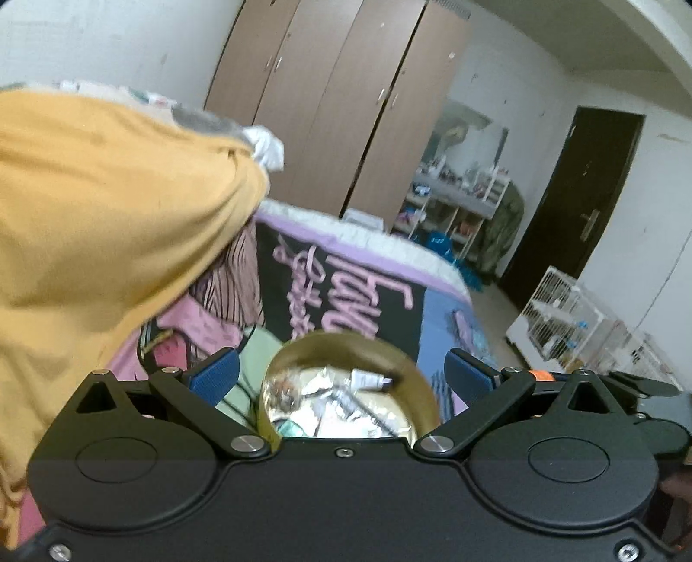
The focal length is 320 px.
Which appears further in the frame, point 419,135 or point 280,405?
point 419,135

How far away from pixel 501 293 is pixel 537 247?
1.931 feet

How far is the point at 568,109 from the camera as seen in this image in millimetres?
2455

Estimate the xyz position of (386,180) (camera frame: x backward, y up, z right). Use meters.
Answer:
(-2.272, 0.661, 0.299)

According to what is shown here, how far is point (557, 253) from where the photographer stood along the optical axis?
2357 mm

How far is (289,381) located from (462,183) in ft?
8.65

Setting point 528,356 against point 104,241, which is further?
point 528,356

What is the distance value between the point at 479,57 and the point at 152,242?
3159 mm

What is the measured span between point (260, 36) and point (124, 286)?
7.112 feet

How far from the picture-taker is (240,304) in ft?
2.04

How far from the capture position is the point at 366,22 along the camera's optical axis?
174.3 centimetres

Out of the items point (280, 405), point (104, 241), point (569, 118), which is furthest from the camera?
point (569, 118)

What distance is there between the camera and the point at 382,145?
7.062 feet

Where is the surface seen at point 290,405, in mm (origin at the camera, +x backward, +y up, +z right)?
(-472, -210, -85)

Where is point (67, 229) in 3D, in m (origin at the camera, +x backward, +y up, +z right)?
(-0.294, 0.053, -0.350)

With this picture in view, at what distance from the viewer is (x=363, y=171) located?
7.336 ft

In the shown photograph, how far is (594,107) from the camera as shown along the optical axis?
2.07 metres

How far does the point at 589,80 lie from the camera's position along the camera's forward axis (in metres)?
2.15

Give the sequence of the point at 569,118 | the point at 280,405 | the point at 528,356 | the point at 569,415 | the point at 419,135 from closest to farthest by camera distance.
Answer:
the point at 569,415, the point at 280,405, the point at 528,356, the point at 419,135, the point at 569,118

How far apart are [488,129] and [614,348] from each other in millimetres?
2296

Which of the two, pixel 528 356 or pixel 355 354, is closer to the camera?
pixel 355 354

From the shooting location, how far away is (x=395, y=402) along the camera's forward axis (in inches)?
21.67

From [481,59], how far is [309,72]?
171.4cm
